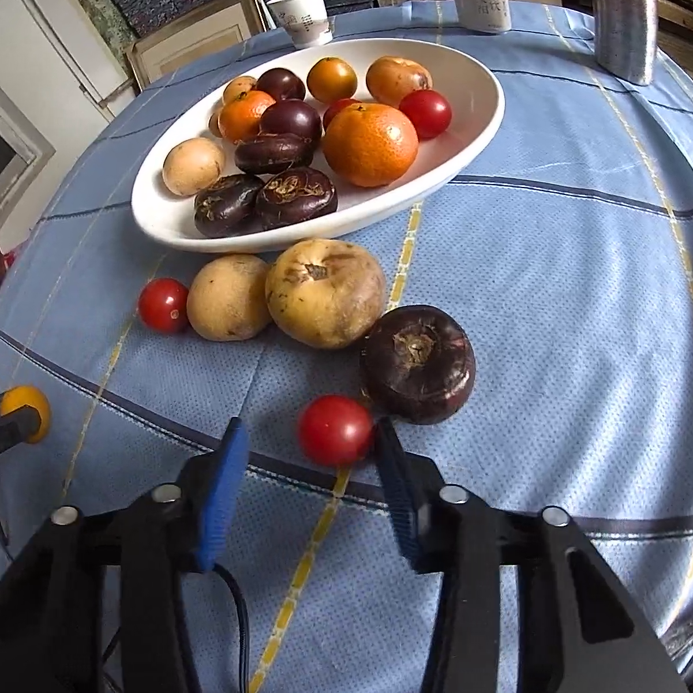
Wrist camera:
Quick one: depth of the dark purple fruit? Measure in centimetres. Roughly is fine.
The depth is 11 cm.
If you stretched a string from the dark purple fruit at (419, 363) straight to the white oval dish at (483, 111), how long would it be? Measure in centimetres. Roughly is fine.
Close to 15 cm.
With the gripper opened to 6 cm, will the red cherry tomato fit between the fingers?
yes
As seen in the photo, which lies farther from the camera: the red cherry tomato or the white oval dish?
The white oval dish is further.
